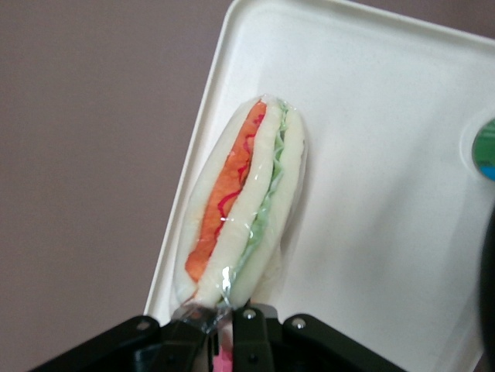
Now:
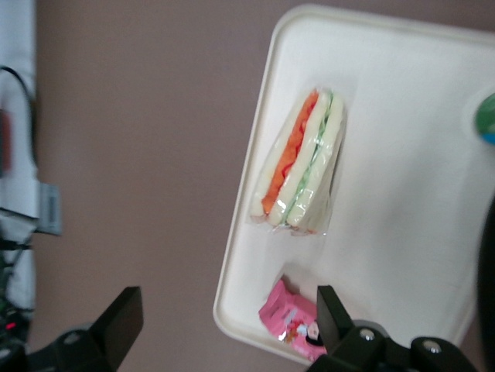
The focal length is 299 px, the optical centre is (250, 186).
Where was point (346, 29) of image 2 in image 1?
[320, 17]
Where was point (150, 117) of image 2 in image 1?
[61, 110]
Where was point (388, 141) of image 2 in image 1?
[366, 166]
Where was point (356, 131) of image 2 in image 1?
[325, 150]
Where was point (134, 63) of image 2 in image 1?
[43, 35]
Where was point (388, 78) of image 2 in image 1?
[370, 85]
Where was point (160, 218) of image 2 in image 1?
[67, 245]
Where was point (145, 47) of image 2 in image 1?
[59, 16]
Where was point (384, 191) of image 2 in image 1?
[356, 230]
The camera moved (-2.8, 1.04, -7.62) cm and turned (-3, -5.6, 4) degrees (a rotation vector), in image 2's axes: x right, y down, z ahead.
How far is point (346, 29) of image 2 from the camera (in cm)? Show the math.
In image 1: (320, 17)
Lens distortion: small
With the camera's turn undone = (320, 17) rotated by (3, 5.6, -4) degrees = (341, -15)
Shift in y = -15 - 29 = -44 px
Pixels from centre = -15 - 186 = -201 px
Depth = (focal length * move down - pixels from centre * move ahead) / shift = (299 * 1.04 - (-201) * (-7.62)) / (-44) = (310.96 - 1531.62) / (-44) = -1220.66 / (-44) = 27.7 cm
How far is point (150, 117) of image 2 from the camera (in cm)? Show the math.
In image 1: (61, 110)
Lens distortion: small
With the camera's turn undone = (61, 110) rotated by (3, 5.6, -4) degrees = (92, 110)
Shift in x = 92 - 150 = -58 px
Pixels from centre = 92 - 250 = -158 px
Depth = (focal length * move right - pixels from centre * move ahead) / shift = (299 * (-2.8) - (-158) * (-7.62)) / (-58) = (-837.2 - 1203.96) / (-58) = -2041.16 / (-58) = 35.2 cm
